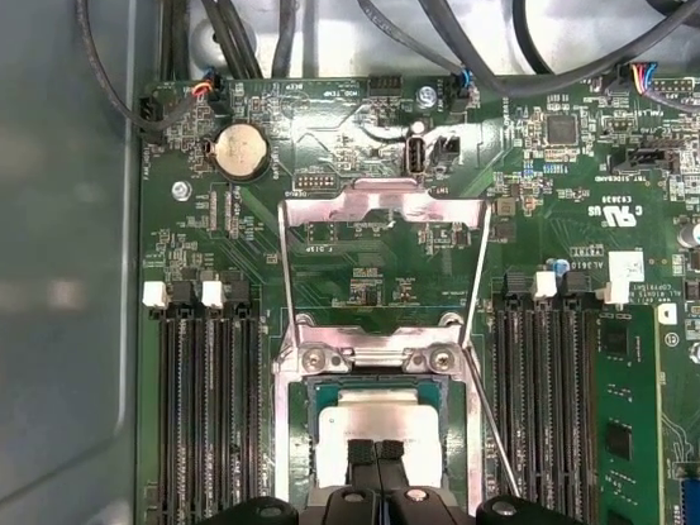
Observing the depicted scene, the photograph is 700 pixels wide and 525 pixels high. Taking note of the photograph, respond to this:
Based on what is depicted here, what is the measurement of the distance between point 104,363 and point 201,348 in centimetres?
3.3

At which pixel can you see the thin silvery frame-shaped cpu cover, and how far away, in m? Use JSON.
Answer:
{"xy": [382, 203], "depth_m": 0.180}

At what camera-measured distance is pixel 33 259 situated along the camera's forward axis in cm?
13.3

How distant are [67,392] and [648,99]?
0.229 meters

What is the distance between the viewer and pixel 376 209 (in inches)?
7.13

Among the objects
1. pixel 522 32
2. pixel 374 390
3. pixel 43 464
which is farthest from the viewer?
pixel 522 32

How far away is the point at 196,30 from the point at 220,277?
109mm

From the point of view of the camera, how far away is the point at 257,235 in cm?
19.2

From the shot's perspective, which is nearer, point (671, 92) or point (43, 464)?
point (43, 464)

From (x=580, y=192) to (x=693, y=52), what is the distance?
80 mm

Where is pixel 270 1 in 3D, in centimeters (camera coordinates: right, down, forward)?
(-3.5, -11.3, 21.7)

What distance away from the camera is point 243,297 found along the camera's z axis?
6.71 inches

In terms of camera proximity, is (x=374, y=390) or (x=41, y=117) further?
(x=374, y=390)

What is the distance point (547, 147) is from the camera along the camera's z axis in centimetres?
19.3

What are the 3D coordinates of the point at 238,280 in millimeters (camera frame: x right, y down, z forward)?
(-42, 7, 190)

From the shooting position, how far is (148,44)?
20.1 cm

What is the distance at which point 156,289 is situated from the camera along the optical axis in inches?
6.78

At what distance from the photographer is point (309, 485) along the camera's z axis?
7.13 inches
